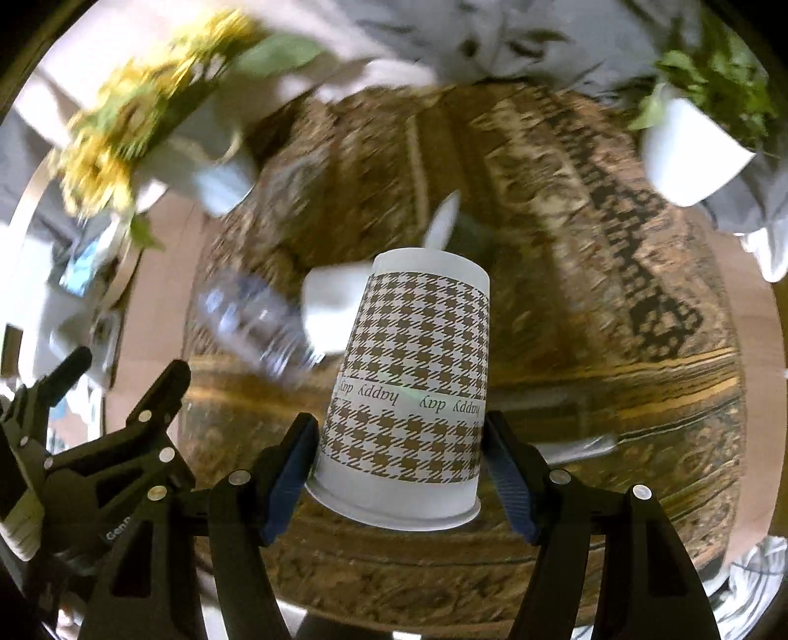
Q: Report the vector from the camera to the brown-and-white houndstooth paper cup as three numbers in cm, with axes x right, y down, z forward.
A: (0.4, 1.6, 9.1)
